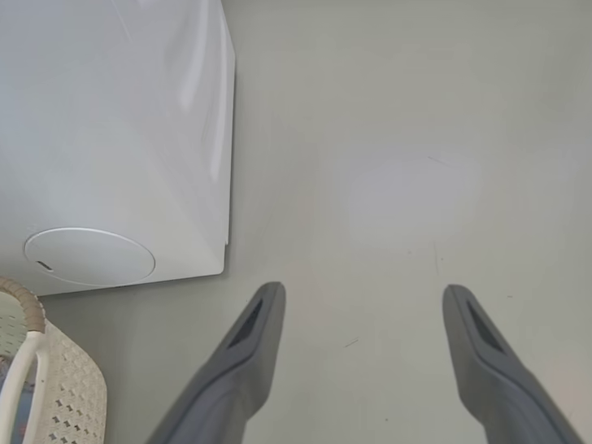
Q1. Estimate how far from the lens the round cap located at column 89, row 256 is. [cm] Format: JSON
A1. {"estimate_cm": 37.3}

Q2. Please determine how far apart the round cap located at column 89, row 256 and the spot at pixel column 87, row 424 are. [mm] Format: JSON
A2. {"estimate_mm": 136}

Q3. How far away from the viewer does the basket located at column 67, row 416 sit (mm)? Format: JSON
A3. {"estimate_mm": 302}

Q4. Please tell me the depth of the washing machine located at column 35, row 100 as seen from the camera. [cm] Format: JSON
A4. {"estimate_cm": 24.3}

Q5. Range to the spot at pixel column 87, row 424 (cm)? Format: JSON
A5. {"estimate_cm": 32.7}

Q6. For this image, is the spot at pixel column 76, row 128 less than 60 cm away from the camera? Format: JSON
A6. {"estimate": true}

